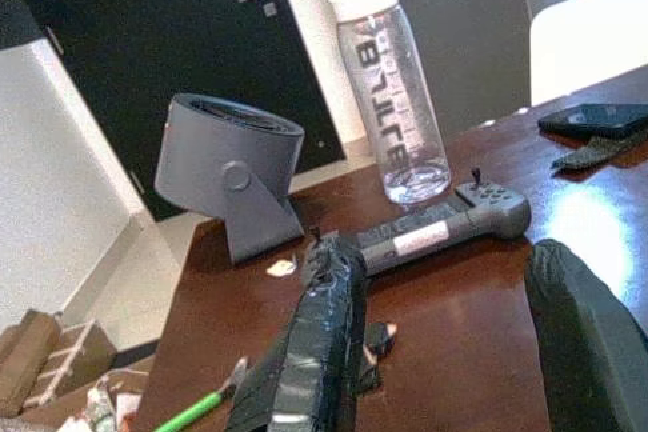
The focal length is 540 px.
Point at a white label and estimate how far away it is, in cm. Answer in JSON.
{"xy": [435, 232], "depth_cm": 44.6}
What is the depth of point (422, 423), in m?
0.323
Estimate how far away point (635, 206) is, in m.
0.456
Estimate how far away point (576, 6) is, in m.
0.958
